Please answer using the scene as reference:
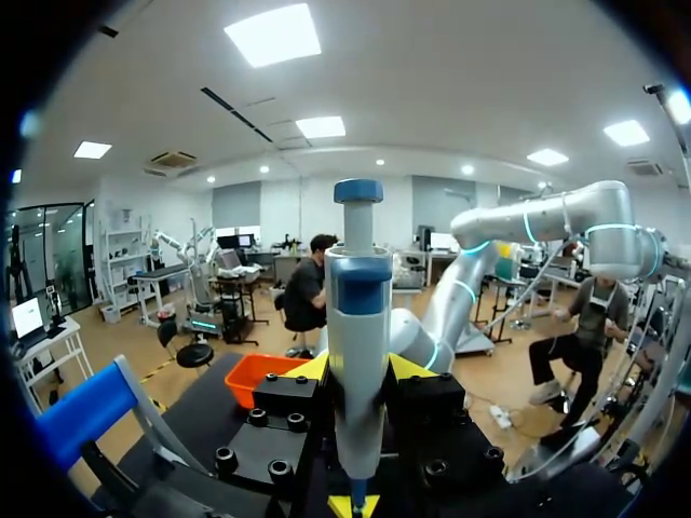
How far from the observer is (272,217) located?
17.311ft

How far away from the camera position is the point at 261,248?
5.295 m

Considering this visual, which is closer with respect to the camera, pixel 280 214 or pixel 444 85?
pixel 444 85

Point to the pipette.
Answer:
[358,325]

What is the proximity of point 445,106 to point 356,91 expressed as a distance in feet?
3.305

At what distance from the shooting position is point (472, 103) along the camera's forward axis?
5.784 feet

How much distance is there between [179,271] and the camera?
8.459 ft

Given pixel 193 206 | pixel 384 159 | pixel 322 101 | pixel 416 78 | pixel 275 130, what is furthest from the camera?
pixel 193 206

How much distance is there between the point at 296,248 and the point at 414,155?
277.0cm

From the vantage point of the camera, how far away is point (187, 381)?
1413 mm

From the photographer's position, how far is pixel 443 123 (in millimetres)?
2417

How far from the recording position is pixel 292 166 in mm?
4210

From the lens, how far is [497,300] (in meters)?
2.103

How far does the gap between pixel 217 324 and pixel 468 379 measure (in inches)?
103.05

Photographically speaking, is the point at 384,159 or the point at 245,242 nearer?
the point at 384,159

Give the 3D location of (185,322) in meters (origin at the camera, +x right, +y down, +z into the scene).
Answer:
(-2.232, 0.675, 2.315)

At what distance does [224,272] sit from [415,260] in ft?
11.519

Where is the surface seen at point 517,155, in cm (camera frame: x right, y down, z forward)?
(282.0, -201.0, 292.3)
